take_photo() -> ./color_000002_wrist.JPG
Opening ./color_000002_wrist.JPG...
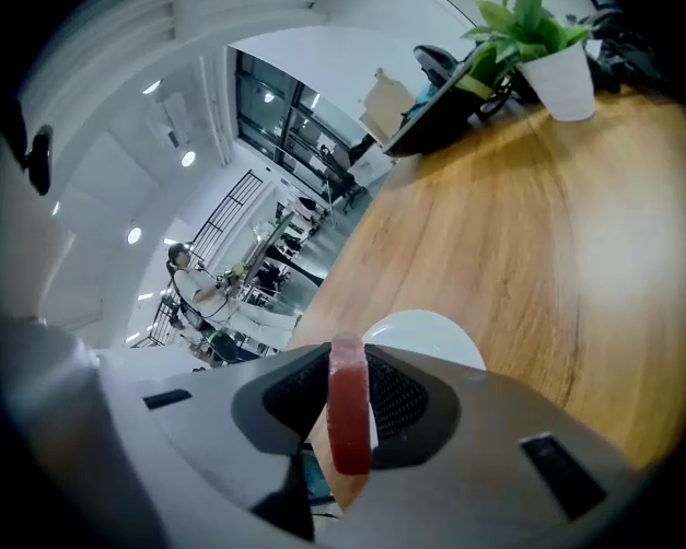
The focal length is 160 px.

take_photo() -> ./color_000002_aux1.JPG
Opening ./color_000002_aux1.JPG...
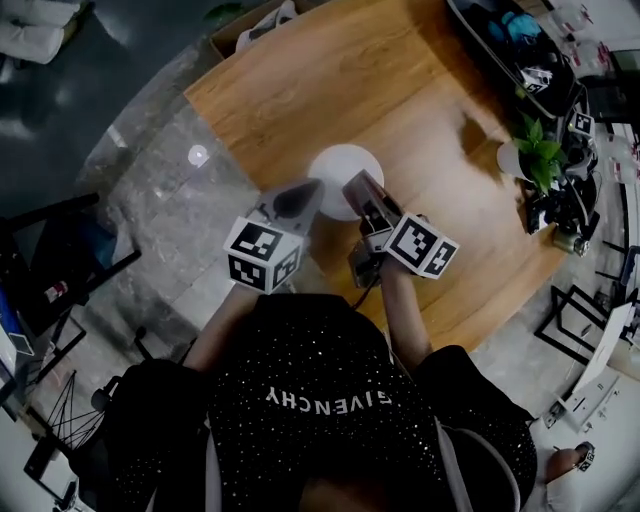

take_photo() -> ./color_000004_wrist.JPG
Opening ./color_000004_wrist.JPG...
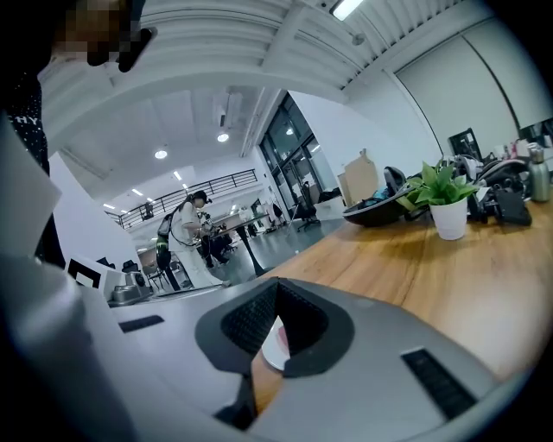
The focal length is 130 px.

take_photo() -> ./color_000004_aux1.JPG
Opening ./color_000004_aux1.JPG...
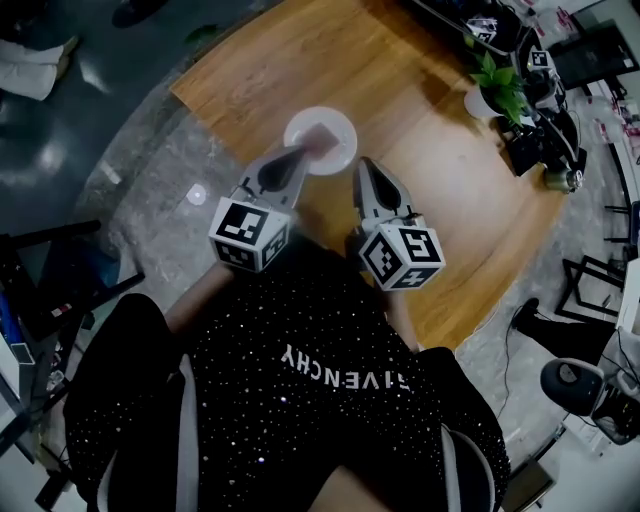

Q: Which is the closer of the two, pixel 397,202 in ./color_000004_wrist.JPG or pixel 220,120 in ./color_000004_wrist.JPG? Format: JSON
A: {"result": "pixel 397,202 in ./color_000004_wrist.JPG"}
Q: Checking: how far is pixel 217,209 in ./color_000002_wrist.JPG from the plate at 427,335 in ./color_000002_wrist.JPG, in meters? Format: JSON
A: {"result_m": 6.81}
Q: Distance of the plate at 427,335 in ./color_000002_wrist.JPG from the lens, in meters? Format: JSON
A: {"result_m": 0.14}
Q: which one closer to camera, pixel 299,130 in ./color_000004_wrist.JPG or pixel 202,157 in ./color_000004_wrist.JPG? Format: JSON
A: {"result": "pixel 299,130 in ./color_000004_wrist.JPG"}
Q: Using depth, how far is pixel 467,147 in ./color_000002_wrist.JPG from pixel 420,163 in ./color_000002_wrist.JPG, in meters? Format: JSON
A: {"result_m": 0.15}
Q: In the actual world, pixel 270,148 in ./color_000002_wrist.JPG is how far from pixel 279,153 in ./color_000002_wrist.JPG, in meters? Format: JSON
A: {"result_m": 0.38}
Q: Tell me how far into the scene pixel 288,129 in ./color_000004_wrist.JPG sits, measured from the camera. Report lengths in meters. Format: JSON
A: {"result_m": 4.38}
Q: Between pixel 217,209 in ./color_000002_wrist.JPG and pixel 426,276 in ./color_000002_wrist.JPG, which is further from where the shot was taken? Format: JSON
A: {"result": "pixel 217,209 in ./color_000002_wrist.JPG"}
